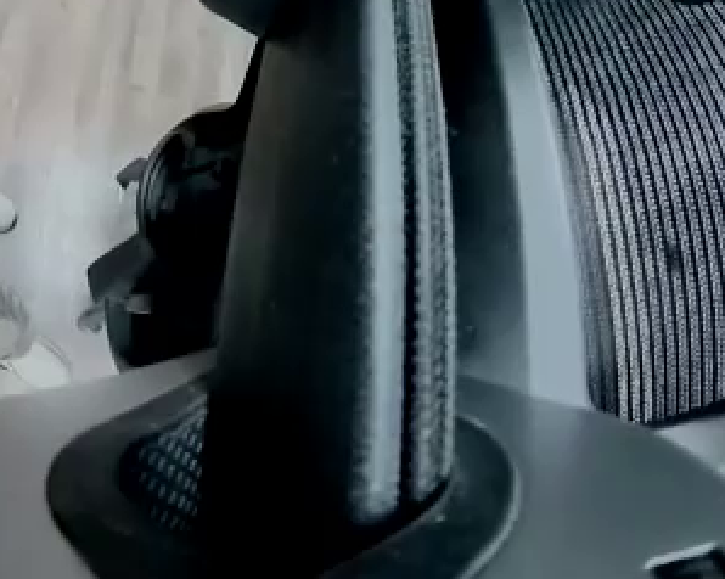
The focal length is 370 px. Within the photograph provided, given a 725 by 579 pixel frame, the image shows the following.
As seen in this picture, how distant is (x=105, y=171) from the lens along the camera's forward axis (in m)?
0.791

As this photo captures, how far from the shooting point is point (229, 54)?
3.351 feet

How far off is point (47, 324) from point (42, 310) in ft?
0.125

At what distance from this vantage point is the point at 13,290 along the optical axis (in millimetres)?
662

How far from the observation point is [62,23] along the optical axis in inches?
24.91

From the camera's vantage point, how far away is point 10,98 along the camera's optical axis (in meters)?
0.587

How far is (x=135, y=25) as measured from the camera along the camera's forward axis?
784 mm

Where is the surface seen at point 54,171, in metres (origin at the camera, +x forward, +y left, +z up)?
(0.700, 0.782, 0.249)

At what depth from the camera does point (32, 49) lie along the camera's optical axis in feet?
1.952

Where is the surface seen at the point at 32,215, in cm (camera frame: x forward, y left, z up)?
(67.6, 80.4, 12.4)

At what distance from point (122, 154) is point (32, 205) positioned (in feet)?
0.923

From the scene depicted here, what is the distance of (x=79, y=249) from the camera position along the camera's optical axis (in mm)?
765

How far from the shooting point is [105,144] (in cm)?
78.2

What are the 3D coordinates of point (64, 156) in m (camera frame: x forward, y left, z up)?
(0.711, 0.770, 0.295)
